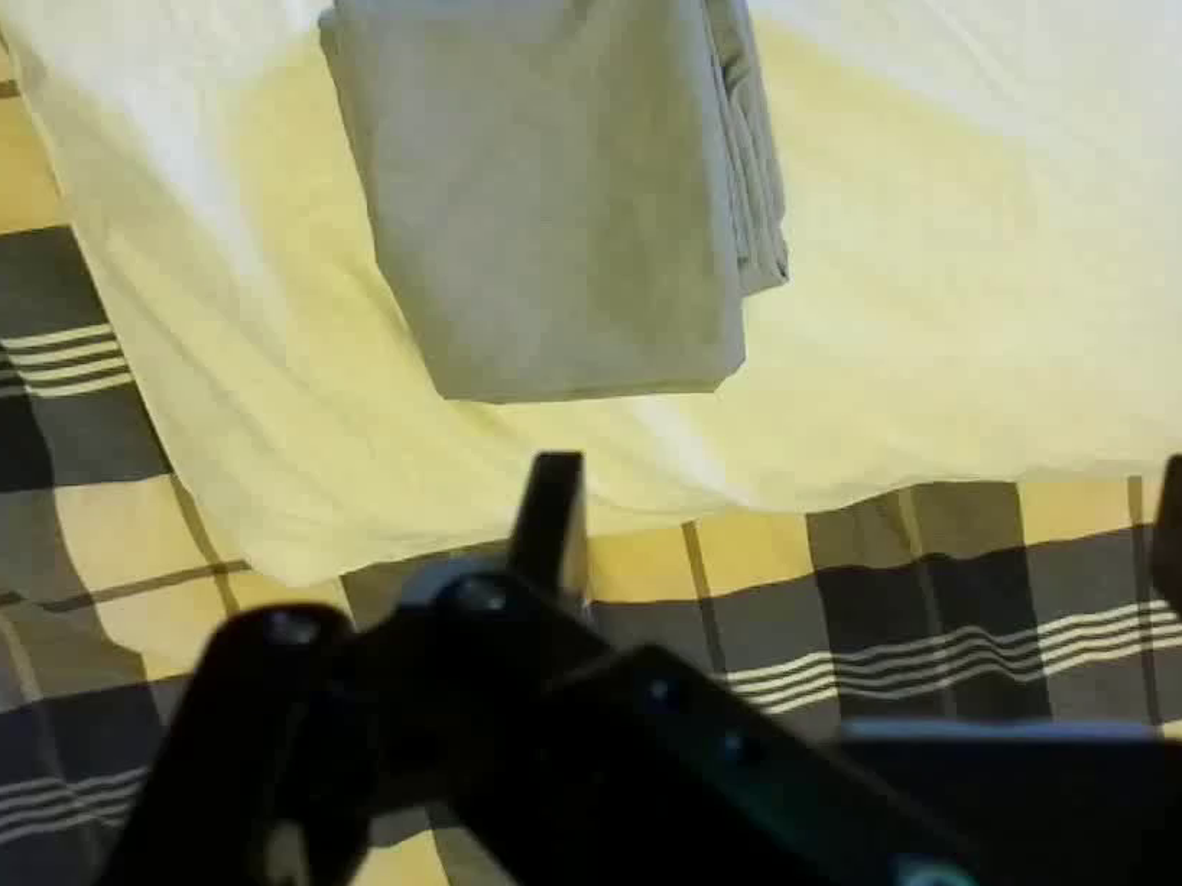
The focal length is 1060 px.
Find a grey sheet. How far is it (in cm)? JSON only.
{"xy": [544, 70], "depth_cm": 50.1}
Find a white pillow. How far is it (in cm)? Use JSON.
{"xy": [1006, 5], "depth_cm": 50.8}
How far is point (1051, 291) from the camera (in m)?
0.56
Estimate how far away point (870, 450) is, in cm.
60.8
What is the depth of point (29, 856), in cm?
74.4
